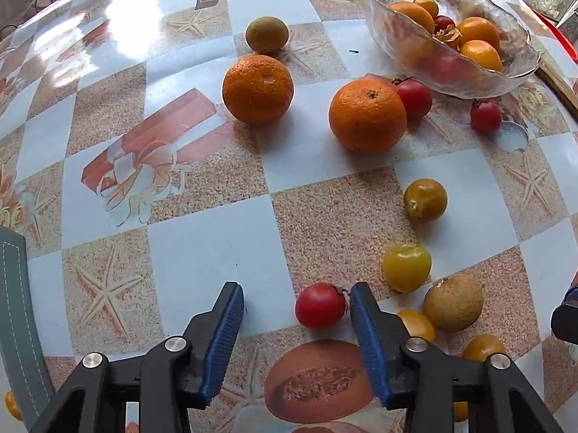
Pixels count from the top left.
> Filling the blank in 'the red cherry tomato at (x=320, y=306) is to the ___ of the brown round fruit at (x=453, y=302)', which word makes it true, left or right?
Left.
> After rotating the image a quarter turn to the right, would the red cherry tomato at (x=320, y=306) sit above or below the brown round fruit at (x=453, y=302)?
Above.
